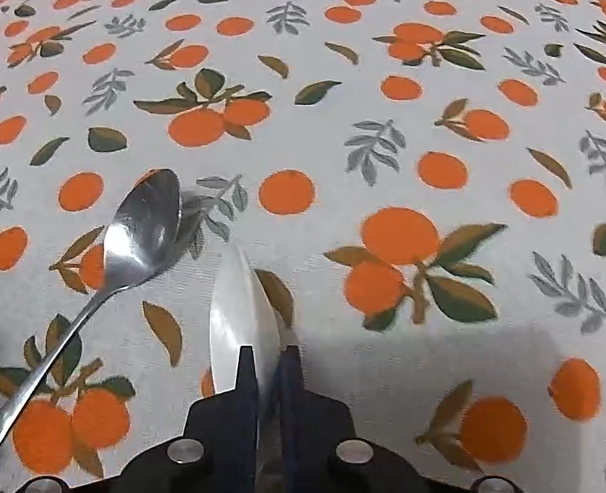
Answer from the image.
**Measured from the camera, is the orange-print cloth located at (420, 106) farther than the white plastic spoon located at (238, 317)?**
yes

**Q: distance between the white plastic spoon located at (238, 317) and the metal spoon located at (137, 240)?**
4.6 cm

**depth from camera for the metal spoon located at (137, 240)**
14.4 cm

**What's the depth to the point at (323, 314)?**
14.4 cm

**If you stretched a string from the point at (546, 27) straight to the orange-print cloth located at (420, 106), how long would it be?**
14.0 cm

